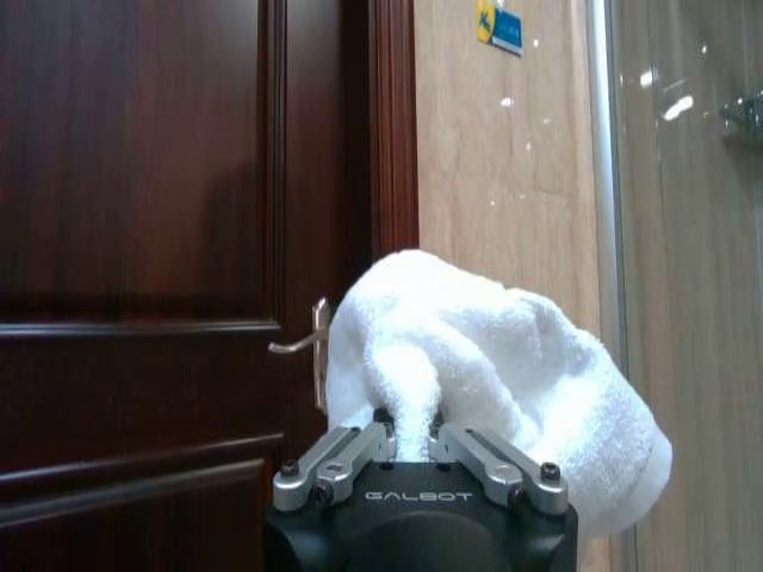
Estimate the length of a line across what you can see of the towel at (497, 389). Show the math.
Real size ≈ 19.1 cm
Edges: (333, 321), (670, 461)
Apparent size = √((670 - 333)² + (461 - 321)²) = 365 px
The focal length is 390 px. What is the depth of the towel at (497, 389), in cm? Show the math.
Distance from the camera = focal length · real size / apparent size = 390 · 19.1 / 365 = 20.4 cm
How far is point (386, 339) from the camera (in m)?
0.20
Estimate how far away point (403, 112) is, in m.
0.63
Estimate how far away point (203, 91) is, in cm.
61.0
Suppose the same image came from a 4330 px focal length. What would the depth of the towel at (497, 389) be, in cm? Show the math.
Distance from the camera = focal length · real size / apparent size = 4330 · 19.1 / 365 = 226.6 cm
